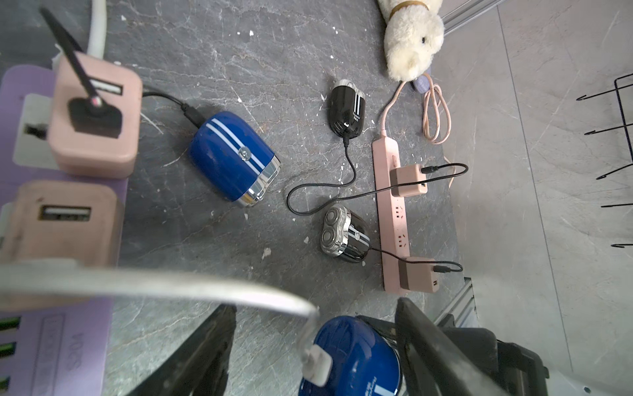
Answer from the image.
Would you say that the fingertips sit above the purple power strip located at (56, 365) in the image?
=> yes
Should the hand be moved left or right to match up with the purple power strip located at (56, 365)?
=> left
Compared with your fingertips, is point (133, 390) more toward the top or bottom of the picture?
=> bottom
